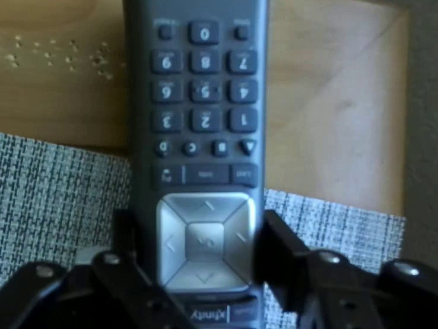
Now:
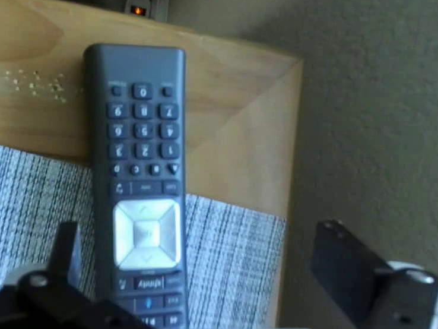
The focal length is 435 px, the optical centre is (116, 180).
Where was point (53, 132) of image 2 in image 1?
[97, 118]
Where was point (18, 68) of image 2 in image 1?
[50, 38]
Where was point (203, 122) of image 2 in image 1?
[288, 97]
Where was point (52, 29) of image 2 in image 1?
out of view
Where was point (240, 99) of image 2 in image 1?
[332, 65]
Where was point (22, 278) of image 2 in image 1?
on the gripper
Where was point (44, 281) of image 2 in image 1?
on the gripper
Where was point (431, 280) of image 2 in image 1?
on the gripper
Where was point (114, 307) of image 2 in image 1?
on the gripper
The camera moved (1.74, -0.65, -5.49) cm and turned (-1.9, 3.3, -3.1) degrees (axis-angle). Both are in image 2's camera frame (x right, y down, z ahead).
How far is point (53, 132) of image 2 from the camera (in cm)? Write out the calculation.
Match in image 1: (97, 118)
Lens distortion: small
Corrected for the turn = (97, 118) rotated by (1.9, -3.3, 3.1) degrees = (75, 101)
Shift in y = 101 - 132 = -31 px
Pixels from centre = 101 - 180 = -79 px
Depth = (focal length × move down - pixels from centre × move ahead) / shift = (435 × (-0.65) - (-79) × (-5.49)) / (-31) = (-282.75 - 433.71) / (-31) = -716.46 / (-31) = 23.1 cm
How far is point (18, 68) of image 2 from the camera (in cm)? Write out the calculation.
Match in image 1: (50, 38)
Lens distortion: small
Corrected for the turn = (50, 38) rotated by (1.9, -3.3, 3.1) degrees = (32, 16)
Shift in y = 16 - 68 = -52 px
Pixels from centre = 16 - 180 = -164 px
Depth = (focal length × move down - pixels from centre × move ahead) / shift = (435 × (-0.65) - (-164) × (-5.49)) / (-52) = (-282.75 - 900.36) / (-52) = -1183.11 / (-52) = 22.8 cm
